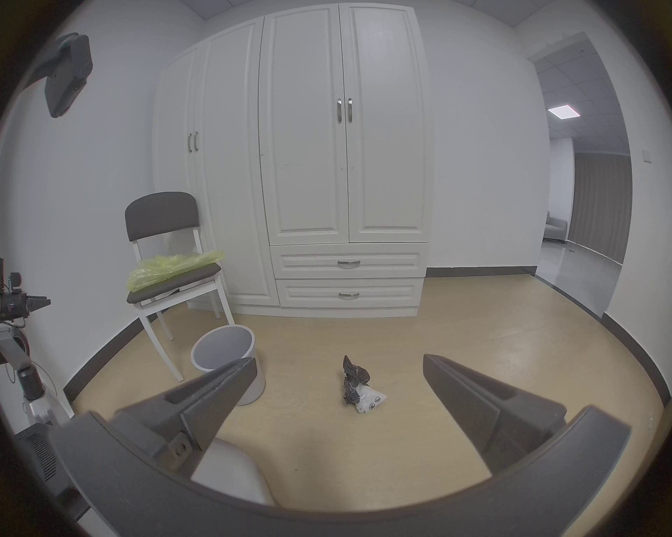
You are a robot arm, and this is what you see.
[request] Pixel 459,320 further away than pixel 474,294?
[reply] No.
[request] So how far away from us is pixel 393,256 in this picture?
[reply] Roughly 0.862 meters.
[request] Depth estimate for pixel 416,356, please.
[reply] Roughly 0.735 meters.
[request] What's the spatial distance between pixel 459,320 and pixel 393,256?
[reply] Roughly 0.584 meters.
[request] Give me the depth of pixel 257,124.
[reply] Roughly 0.658 meters.
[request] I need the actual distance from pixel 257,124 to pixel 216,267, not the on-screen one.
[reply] Roughly 0.671 meters.
